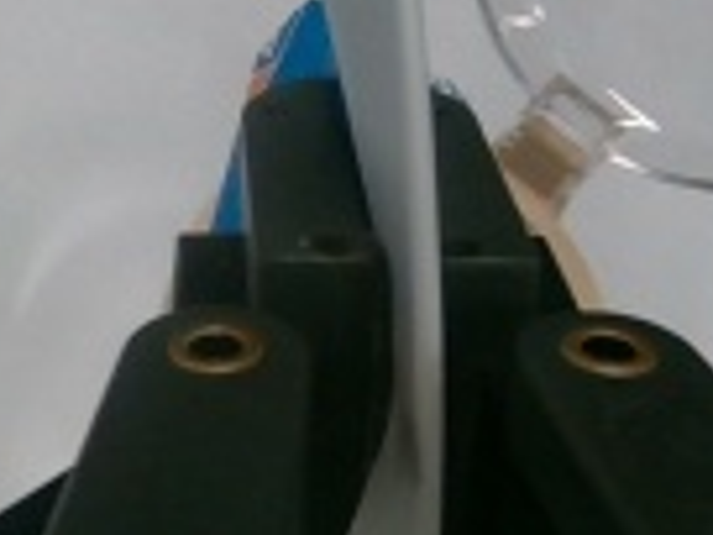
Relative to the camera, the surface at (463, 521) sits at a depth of 8.9 cm.
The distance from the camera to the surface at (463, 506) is 8.9 cm.
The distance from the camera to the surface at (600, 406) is 7.4 cm.
